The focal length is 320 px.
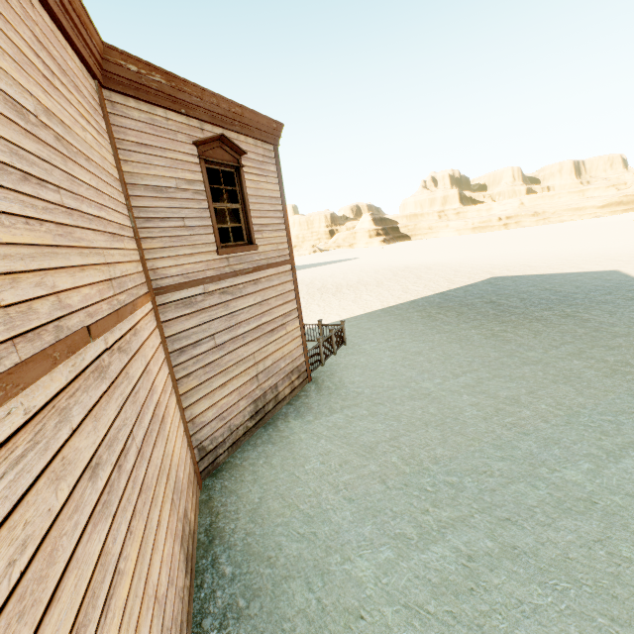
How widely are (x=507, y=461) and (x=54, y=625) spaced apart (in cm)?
618

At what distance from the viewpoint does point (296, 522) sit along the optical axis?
4.88 m

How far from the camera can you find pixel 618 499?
4551mm

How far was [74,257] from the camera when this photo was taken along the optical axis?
102 inches

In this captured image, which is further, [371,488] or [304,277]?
[304,277]

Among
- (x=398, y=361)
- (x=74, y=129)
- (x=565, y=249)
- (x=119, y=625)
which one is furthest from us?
(x=565, y=249)

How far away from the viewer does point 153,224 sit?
203 inches

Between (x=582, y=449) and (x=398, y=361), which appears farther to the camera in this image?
(x=398, y=361)

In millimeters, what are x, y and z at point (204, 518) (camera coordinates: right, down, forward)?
(-1839, 3296, 5184)

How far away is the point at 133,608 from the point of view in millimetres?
2373

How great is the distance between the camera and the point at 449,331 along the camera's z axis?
12.5 meters

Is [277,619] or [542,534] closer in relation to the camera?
[277,619]

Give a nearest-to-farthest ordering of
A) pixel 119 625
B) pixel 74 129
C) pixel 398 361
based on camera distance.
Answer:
pixel 119 625 → pixel 74 129 → pixel 398 361

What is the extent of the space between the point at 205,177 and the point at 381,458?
631 cm

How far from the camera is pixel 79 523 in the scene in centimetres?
192

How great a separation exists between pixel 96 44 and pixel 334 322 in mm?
13055

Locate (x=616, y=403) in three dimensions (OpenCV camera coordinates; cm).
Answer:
(633, 183, 669)

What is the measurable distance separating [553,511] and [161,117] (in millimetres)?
8550

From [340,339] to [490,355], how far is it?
5.03 m

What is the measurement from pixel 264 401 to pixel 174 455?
10.7ft

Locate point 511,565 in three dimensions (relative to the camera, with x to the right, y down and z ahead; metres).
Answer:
(2.39, 3.05, 3.89)

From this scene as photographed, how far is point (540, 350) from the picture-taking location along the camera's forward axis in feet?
31.9

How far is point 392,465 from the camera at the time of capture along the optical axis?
229 inches
